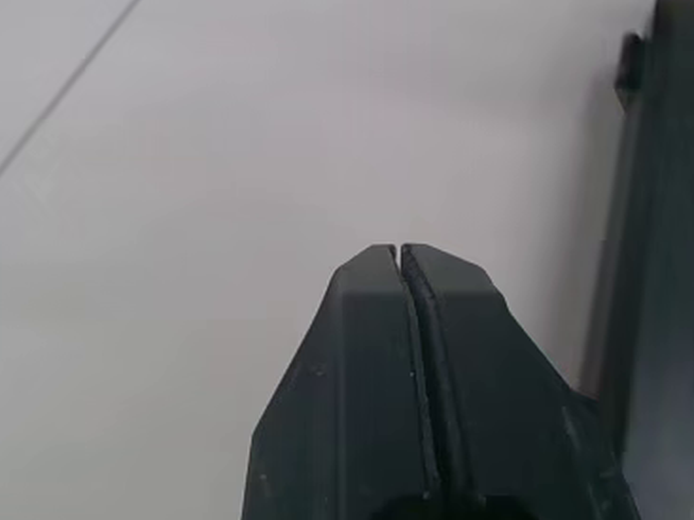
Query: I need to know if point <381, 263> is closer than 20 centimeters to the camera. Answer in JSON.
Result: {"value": true}
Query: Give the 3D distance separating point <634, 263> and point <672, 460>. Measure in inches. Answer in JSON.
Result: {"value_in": 1.9}
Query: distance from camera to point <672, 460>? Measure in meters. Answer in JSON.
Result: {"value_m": 0.150}
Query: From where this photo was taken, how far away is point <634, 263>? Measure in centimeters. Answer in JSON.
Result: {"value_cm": 17.8}
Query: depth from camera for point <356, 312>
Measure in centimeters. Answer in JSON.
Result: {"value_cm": 7.4}
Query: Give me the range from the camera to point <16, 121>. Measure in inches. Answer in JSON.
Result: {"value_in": 9.8}
